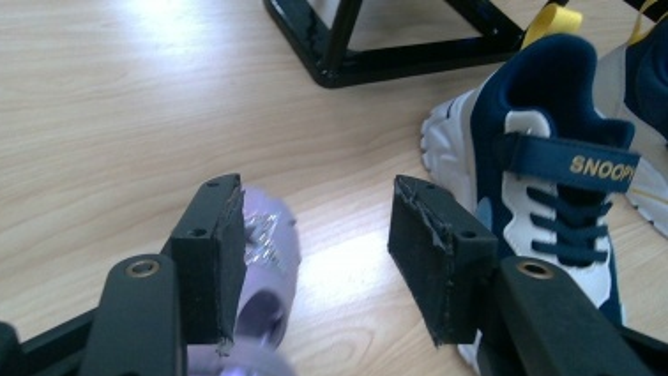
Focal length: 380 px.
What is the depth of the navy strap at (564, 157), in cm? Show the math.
Real size ≈ 2.1 cm
Opposite edges: (560, 182), (568, 139)
Apparent size = √((568 − 560)² + (182 − 139)²) = 44 px
Distance = focal length × real size / apparent size = 380 × 2.1 / 44 = 18.1 cm
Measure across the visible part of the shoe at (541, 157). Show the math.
Real size ≈ 12.7 cm
Opposite edges: (489, 78), (614, 267)
Apparent size = √((614 − 489)² + (267 − 78)²) = 227 px
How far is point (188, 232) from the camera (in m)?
0.081
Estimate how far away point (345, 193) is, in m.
0.260
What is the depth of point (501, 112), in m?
0.218
